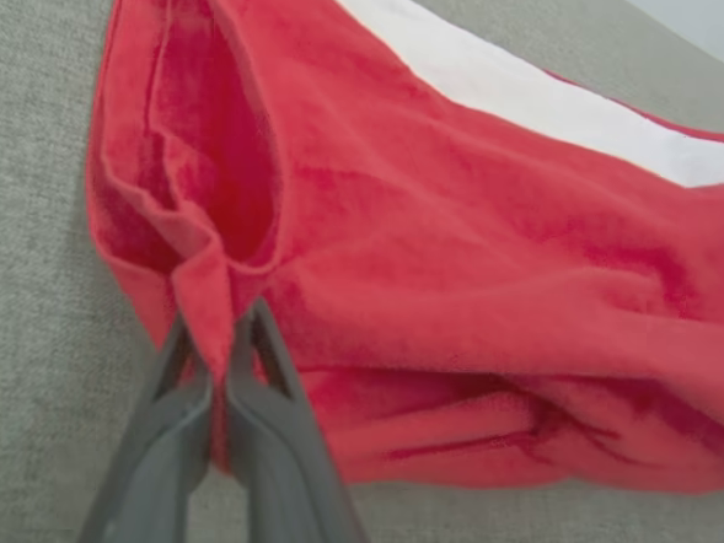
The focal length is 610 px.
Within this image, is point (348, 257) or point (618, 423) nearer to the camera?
point (348, 257)

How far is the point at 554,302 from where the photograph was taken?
16.8 cm

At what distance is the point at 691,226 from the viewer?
0.243 m

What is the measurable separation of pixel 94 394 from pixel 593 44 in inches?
11.88

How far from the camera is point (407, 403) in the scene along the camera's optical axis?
147 mm

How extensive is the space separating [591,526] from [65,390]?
14.1 centimetres

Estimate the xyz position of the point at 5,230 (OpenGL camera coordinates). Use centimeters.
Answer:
(-6.6, 0.8, -10.1)

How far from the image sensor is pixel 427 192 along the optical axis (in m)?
0.177

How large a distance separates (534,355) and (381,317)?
4.0 cm

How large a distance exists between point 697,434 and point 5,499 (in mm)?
180

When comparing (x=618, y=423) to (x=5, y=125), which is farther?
(x=618, y=423)

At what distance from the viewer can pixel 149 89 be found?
0.133 m

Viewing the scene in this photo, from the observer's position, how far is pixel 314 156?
0.151 meters

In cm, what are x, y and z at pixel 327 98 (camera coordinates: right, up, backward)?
(-1.0, 4.8, -16.7)

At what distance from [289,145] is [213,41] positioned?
3.4 cm

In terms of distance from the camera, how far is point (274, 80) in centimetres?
15.6

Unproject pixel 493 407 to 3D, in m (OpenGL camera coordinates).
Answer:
(0.031, -0.033, -0.160)

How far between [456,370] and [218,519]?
6.2cm

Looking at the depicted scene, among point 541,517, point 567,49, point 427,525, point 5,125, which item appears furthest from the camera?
point 567,49

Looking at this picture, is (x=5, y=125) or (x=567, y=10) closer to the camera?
(x=5, y=125)

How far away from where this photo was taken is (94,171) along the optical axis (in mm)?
116

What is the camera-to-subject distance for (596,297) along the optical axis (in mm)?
185

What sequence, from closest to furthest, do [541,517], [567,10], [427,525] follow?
[427,525], [541,517], [567,10]
